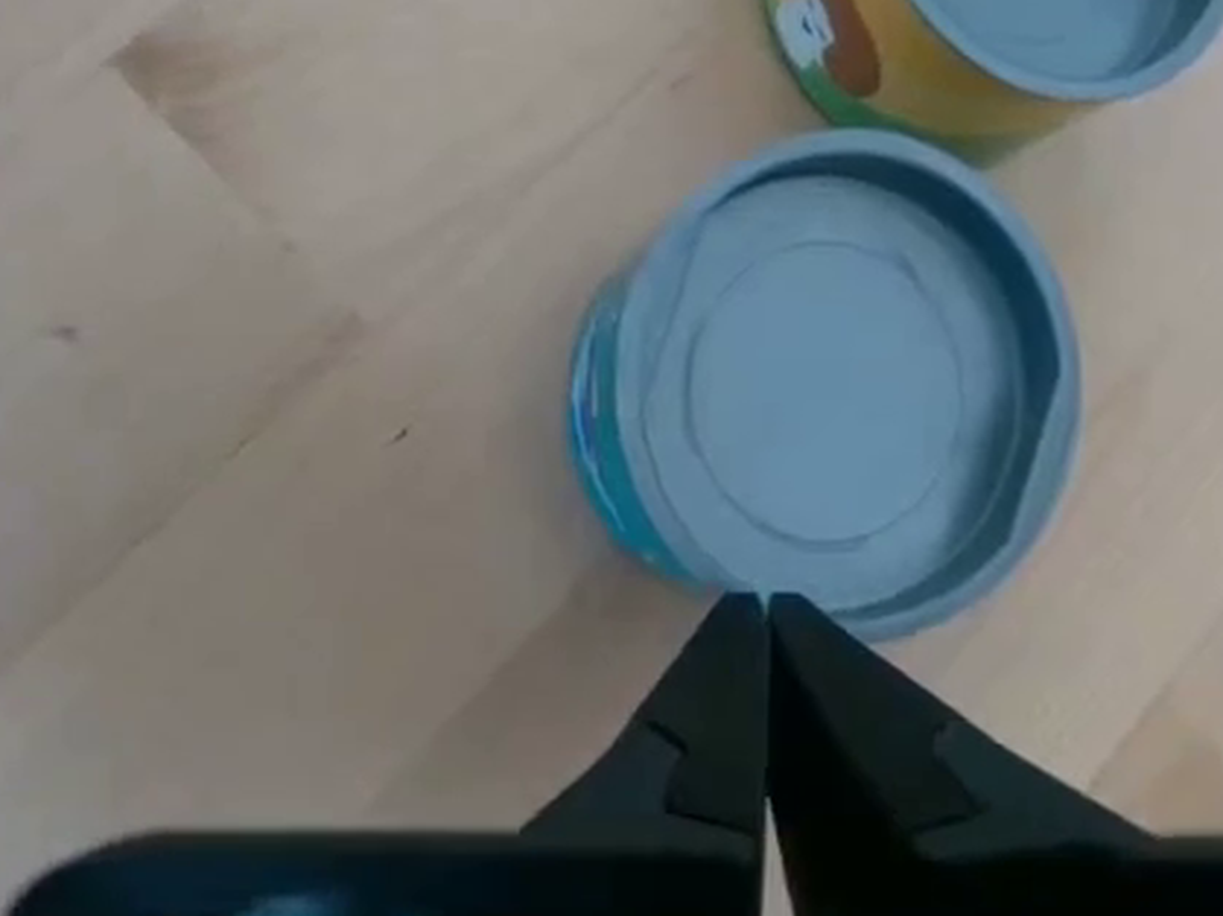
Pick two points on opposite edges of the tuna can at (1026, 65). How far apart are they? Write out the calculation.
Actual span: about 5.5 cm
Edges: (789, 65), (1186, 65)
Apparent span = 1186 - 789 = 397 px
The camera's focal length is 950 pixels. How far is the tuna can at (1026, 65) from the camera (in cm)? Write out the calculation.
Depth = focal length * actual span / apparent span = 950 * 5.5 / 397 = 13.2 cm
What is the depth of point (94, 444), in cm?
12.2
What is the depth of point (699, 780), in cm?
6.5
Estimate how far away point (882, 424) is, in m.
0.116
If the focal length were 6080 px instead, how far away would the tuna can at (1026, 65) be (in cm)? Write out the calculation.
Depth = focal length * actual span / apparent span = 6080 * 5.5 / 397 = 84.2 cm
